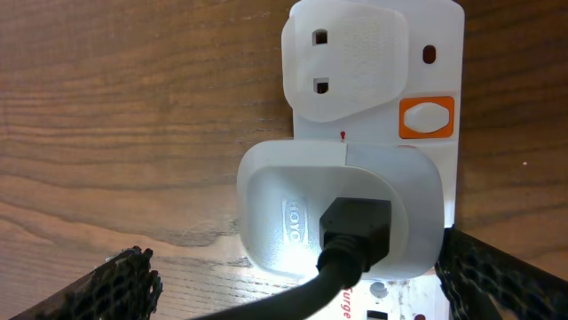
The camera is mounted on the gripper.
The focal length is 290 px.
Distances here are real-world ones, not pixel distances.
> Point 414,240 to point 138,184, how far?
About 167 mm, straight-line.
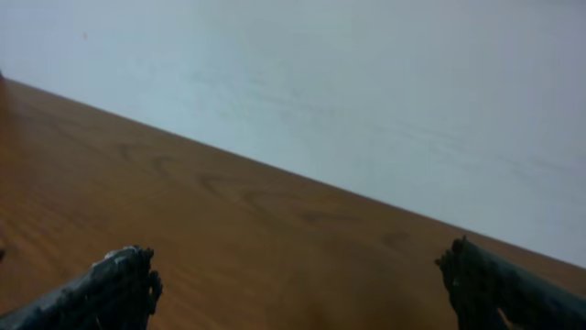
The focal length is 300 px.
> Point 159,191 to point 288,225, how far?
About 234 mm, straight-line.
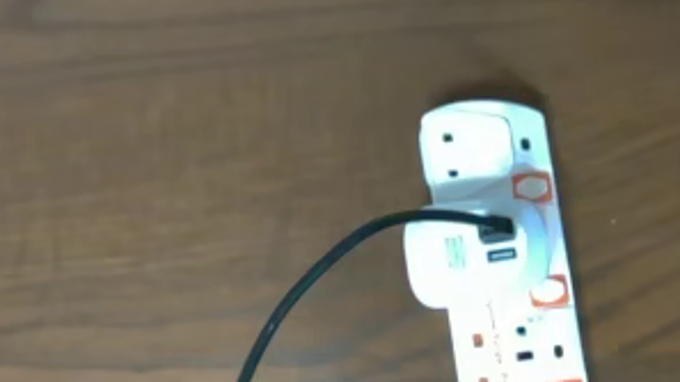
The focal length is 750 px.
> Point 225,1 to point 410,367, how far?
About 242 mm, straight-line.
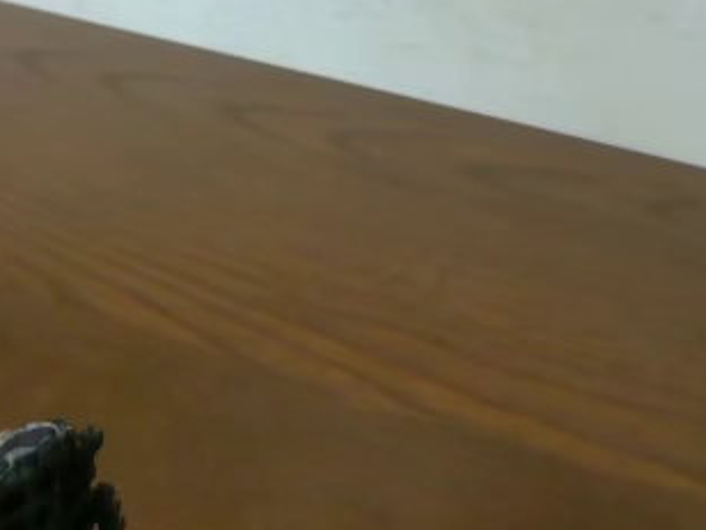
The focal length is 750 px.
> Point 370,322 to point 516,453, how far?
About 105 mm, straight-line.
